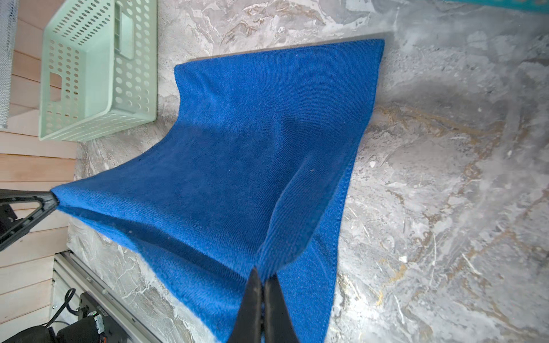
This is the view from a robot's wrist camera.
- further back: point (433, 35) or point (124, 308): point (124, 308)
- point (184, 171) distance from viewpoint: 23.9cm
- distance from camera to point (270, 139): 23.2cm
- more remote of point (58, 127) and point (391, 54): point (58, 127)
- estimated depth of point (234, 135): 26.1cm
